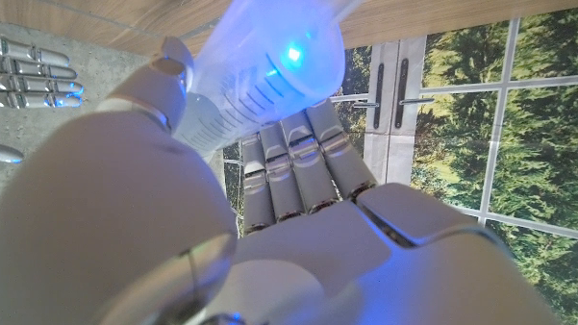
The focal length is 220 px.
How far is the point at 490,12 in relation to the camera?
1.091ft

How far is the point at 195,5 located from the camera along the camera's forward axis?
35.0cm

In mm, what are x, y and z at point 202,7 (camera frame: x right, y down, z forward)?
(-143, -234, 355)

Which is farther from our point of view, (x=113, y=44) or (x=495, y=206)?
(x=113, y=44)

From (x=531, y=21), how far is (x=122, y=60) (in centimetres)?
89.8

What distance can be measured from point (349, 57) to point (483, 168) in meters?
0.332

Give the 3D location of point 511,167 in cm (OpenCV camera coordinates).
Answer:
(35.4, 0.8, 35.5)

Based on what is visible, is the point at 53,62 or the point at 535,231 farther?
the point at 535,231

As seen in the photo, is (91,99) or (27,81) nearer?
(27,81)

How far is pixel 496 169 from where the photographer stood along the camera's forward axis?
367 mm

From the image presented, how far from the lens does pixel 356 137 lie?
0.515m

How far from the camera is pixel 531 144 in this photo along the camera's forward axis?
1.115ft

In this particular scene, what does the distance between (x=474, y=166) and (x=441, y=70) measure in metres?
0.168

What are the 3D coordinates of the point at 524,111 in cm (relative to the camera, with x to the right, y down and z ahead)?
(36.0, -7.2, 34.4)

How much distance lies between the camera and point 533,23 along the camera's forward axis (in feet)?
1.099

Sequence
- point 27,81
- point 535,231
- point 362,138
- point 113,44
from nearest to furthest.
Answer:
point 27,81 < point 535,231 < point 362,138 < point 113,44

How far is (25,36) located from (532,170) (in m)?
1.039

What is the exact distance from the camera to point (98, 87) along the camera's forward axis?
1.936 ft

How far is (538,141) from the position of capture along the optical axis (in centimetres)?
33.4

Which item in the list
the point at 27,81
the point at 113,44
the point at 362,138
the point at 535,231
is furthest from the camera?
the point at 113,44

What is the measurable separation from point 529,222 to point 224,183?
2.892ft

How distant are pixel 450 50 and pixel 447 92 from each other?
0.067 m

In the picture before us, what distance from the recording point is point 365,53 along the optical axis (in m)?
0.490
